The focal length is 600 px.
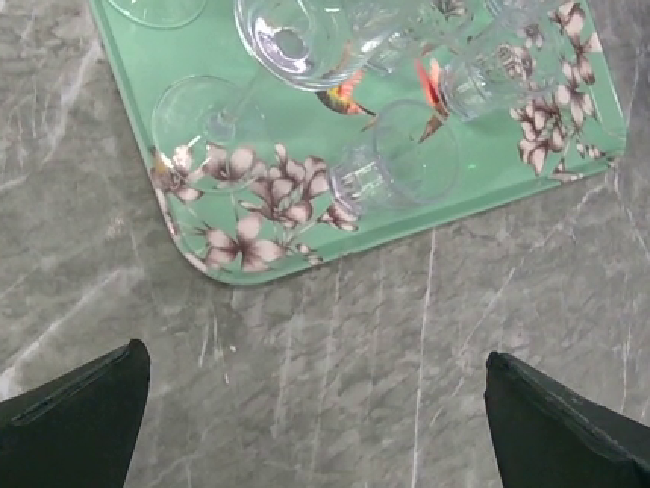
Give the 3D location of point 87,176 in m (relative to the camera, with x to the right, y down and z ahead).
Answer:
(-0.132, -0.037, 0.335)

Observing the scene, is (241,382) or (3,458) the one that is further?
(241,382)

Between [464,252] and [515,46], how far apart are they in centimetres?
20.1

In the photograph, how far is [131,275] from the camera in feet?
1.10

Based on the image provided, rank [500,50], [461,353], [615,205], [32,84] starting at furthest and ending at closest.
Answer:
[615,205] > [500,50] > [461,353] > [32,84]

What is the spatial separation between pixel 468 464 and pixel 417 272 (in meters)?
0.14

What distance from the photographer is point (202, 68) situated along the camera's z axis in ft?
1.24

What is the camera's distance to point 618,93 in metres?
0.60

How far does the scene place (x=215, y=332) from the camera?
35.1cm

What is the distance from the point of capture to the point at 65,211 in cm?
32.5

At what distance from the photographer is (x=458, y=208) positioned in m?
0.46

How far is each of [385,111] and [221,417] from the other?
9.60 inches

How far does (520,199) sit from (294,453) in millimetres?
284

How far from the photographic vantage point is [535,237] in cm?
49.8

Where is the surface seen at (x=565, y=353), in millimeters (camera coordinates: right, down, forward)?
(203, 93, 488)

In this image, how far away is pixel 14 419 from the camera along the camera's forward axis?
0.10 m

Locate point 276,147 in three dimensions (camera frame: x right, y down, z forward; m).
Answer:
(-0.031, -0.061, 0.391)

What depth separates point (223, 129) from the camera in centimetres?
37.5

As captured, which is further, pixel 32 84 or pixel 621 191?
pixel 621 191

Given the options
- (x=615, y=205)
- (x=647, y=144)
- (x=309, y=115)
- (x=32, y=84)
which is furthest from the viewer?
(x=647, y=144)

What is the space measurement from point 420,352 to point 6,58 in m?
0.31

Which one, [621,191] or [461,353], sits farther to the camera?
[621,191]

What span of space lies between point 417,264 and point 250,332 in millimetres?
139
